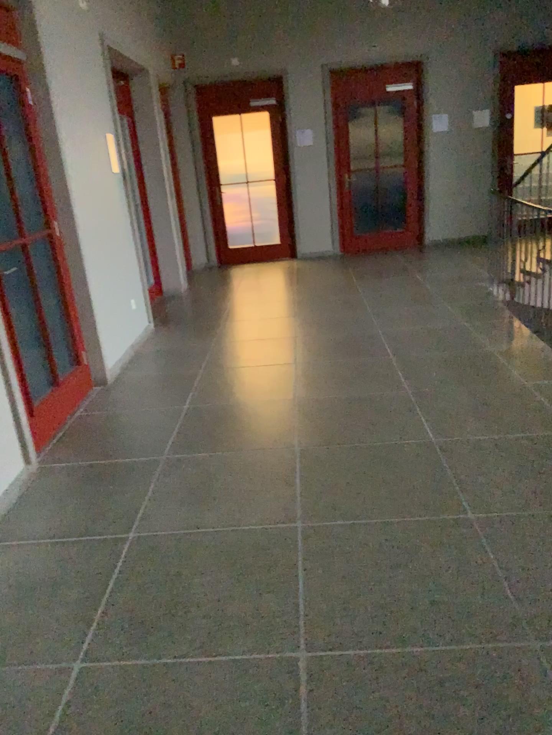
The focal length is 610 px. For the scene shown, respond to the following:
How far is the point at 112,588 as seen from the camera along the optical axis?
7.17 feet

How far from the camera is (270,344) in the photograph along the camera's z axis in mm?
4809

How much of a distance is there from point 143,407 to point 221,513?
140 cm

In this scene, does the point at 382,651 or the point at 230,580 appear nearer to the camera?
the point at 382,651

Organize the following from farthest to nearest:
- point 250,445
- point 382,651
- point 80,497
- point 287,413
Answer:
point 287,413 → point 250,445 → point 80,497 → point 382,651

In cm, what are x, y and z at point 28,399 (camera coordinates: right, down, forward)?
(-129, 21, 321)

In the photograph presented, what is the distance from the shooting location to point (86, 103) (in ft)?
14.7

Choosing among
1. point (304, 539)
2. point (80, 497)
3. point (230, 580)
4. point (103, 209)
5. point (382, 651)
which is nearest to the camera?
point (382, 651)

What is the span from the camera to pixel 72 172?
13.3 ft

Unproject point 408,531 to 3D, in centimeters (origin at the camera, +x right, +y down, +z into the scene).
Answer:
(52, 67, 237)

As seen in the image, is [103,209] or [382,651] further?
[103,209]

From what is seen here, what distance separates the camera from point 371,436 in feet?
10.4

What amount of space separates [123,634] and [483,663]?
43.6 inches

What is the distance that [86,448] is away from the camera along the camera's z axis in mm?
3314

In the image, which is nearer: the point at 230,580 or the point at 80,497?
the point at 230,580

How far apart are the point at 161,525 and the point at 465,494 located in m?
1.29

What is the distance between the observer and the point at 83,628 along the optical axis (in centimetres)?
201

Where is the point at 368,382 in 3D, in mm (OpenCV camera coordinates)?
(594, 143, 3885)

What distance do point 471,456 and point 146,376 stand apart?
241 centimetres

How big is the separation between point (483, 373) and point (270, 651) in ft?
8.36

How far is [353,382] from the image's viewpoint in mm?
3910

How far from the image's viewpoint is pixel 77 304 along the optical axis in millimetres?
4004

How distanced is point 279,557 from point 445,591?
61cm
